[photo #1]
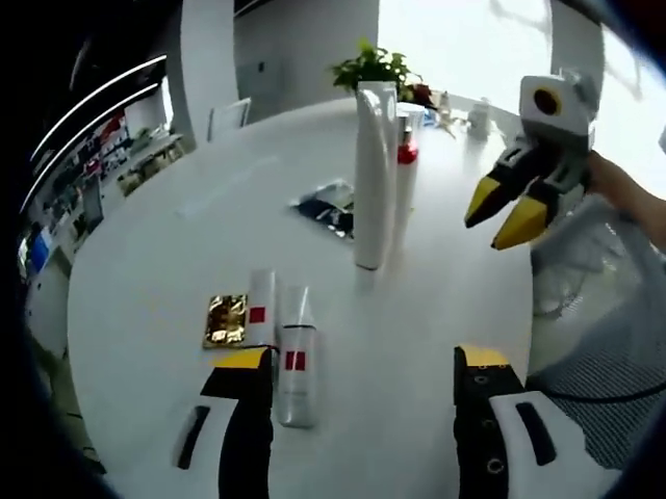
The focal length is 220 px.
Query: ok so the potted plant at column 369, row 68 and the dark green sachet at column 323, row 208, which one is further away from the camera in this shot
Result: The potted plant.
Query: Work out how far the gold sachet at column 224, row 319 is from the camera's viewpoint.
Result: 196 mm.
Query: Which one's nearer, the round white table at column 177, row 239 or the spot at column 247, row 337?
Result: The spot at column 247, row 337.
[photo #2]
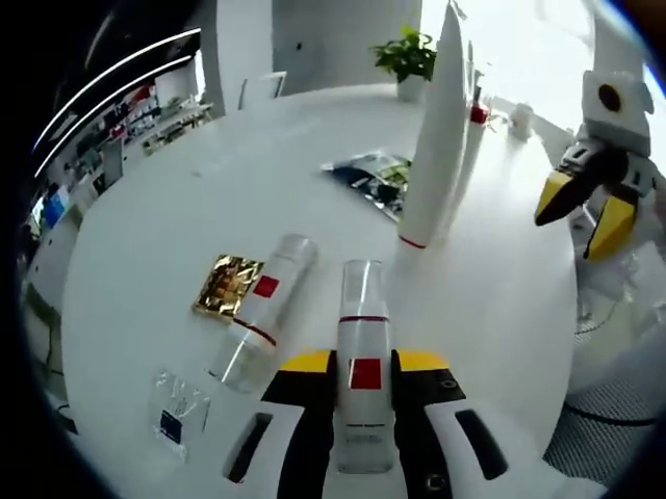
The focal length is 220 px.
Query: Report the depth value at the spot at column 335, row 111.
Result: 540 mm.
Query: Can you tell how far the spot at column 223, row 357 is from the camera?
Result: 113 mm.
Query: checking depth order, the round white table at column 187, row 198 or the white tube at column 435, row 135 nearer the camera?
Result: The white tube.
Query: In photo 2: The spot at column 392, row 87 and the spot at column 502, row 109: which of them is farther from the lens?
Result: The spot at column 502, row 109.
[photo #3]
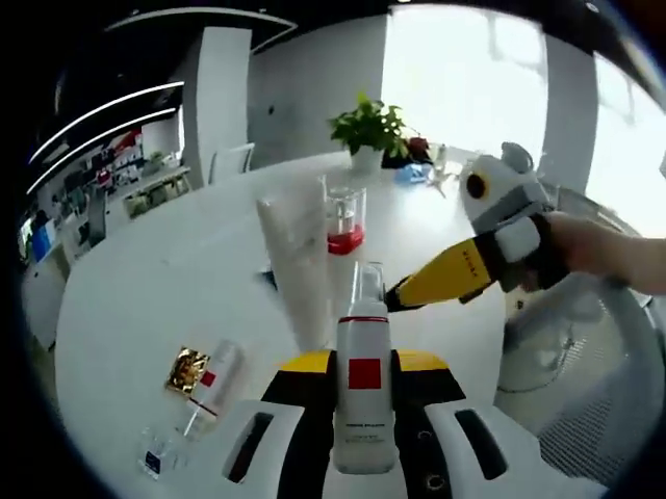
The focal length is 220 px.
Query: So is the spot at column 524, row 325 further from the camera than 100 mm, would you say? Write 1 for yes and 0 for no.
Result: 1
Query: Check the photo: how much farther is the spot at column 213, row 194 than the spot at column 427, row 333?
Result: 461 mm.
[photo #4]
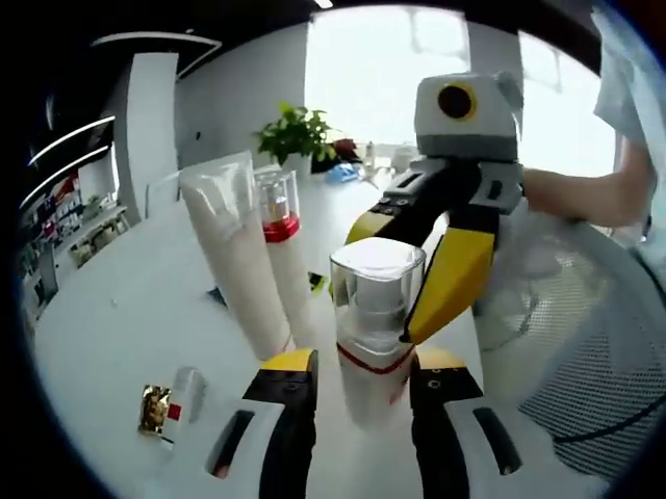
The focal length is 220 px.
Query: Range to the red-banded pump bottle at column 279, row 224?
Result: 159 mm.
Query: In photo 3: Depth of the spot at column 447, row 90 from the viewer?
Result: 1559 mm.
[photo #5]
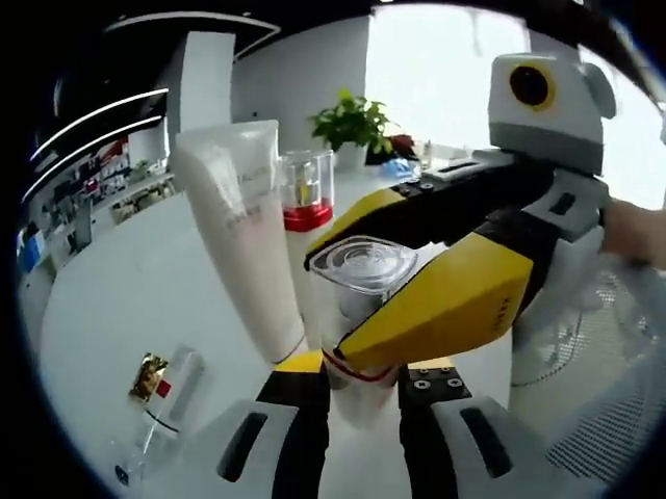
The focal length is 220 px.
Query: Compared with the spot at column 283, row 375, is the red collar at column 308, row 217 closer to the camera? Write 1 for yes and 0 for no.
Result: 0
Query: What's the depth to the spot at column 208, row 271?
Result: 283 mm.
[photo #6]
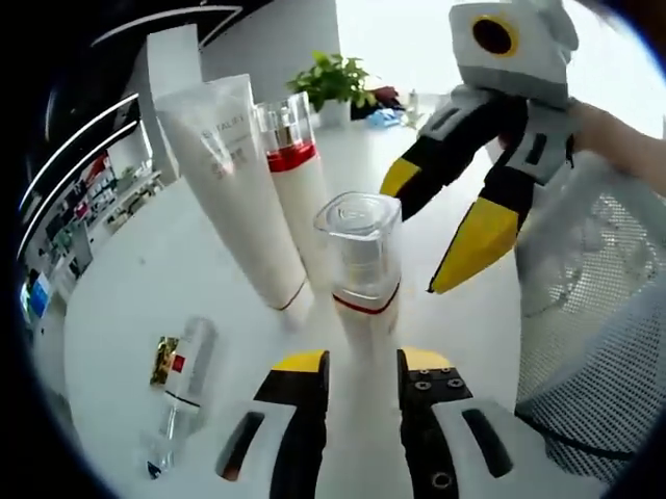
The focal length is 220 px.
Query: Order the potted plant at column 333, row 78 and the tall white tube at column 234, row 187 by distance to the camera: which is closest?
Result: The tall white tube.
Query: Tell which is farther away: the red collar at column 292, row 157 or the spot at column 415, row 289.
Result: The spot at column 415, row 289.
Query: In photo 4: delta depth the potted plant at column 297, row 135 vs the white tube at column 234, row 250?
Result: 705 mm.
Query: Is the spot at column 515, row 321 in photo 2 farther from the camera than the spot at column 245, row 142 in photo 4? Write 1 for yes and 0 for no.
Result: 0
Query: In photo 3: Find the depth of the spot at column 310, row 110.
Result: 2218 mm.
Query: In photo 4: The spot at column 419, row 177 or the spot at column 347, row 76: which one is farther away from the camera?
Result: The spot at column 347, row 76.
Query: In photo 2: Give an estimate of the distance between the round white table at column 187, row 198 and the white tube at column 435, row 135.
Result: 347 mm.
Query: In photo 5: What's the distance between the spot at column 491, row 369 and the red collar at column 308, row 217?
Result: 213 mm.
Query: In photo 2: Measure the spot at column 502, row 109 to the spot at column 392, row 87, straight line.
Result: 1077 mm.
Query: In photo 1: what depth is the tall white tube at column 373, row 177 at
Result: 132 mm.
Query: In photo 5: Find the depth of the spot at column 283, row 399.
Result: 64 mm.
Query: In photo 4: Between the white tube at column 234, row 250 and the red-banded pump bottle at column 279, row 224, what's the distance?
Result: 53 mm.
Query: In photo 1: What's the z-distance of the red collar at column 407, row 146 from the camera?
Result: 166 mm.
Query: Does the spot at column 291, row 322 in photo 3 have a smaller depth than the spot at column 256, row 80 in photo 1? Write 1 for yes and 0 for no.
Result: 1
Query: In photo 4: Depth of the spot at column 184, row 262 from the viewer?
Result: 347 mm.
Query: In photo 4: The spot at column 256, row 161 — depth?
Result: 2232 mm.
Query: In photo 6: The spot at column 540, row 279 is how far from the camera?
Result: 178 mm.
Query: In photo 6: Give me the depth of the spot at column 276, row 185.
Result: 131 mm.
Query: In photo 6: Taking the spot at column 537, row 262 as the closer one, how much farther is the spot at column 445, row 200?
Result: 114 mm.
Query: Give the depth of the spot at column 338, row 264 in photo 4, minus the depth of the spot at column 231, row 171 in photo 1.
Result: -385 mm.
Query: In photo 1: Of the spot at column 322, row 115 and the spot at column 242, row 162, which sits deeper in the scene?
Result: The spot at column 322, row 115.
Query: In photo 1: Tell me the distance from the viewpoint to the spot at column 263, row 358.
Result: 96 mm.
